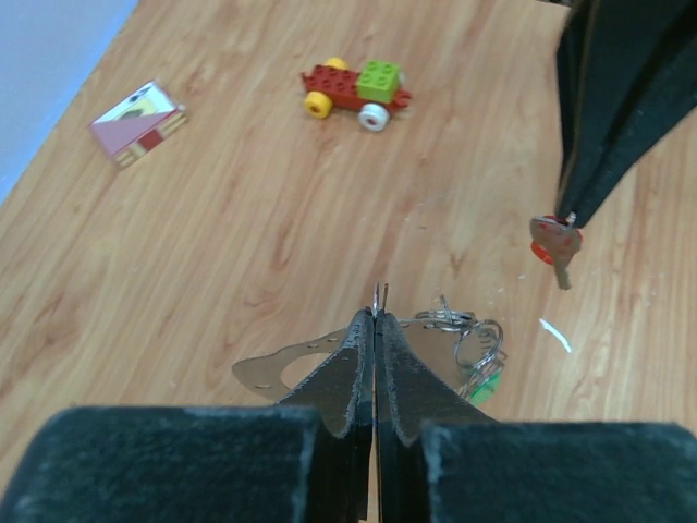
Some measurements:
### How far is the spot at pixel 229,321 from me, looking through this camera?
Maybe 43.0 cm.

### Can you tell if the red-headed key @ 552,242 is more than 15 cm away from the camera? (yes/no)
yes

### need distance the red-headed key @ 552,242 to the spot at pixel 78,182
My estimate is 51.2 cm.

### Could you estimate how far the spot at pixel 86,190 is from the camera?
Close to 52.9 cm.

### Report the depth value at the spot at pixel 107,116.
The depth is 53.9 cm.

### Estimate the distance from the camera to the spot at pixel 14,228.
52.9 cm from the camera.

